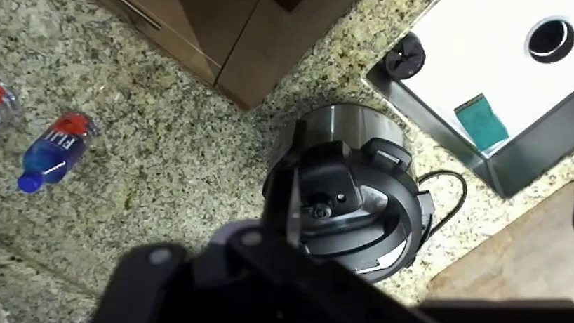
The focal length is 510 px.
What's the spatial distance between the surface at 401,140 and the surface at 1,154?
Answer: About 29 inches.
Which of the surface at 406,24 and the surface at 1,154 is at the greater distance from the camera?
Answer: The surface at 1,154 is further.
Under 50 inches from the camera, the surface at 401,140? Return a boolean.
Answer: True
Of the surface at 316,265 and the surface at 490,279, is the latter farther from the camera? Return a boolean.
Answer: True
